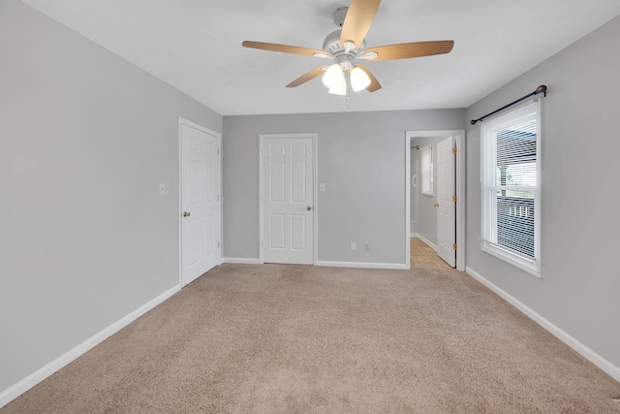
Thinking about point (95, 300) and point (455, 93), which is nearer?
point (95, 300)

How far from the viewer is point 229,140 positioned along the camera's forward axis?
168 inches

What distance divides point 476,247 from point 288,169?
9.38ft

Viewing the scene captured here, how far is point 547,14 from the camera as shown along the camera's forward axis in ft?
5.76

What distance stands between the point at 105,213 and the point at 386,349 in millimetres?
2466

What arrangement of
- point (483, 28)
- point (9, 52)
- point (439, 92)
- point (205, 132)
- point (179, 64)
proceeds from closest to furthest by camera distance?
point (9, 52) → point (483, 28) → point (179, 64) → point (439, 92) → point (205, 132)

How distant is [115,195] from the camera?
7.55ft

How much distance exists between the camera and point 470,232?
12.4ft

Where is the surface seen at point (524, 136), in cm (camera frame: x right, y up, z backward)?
(214, 70, -270)

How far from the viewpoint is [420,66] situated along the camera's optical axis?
250 centimetres

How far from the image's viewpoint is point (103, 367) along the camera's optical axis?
1.84 metres

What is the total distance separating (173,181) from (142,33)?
1.50 metres

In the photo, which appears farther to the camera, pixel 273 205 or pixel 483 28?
pixel 273 205

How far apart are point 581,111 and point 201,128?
12.6 feet

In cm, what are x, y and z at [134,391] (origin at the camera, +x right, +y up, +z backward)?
(-106, -110, -163)

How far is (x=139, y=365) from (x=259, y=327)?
2.92ft

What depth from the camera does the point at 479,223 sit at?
3.52 meters

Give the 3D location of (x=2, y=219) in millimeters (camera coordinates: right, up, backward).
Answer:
(-1736, -71, -1529)

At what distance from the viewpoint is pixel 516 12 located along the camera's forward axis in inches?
68.6

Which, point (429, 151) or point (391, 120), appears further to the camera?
point (429, 151)

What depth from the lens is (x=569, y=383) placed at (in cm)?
169

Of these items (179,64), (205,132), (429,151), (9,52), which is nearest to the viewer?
(9,52)

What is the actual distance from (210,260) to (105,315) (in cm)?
179
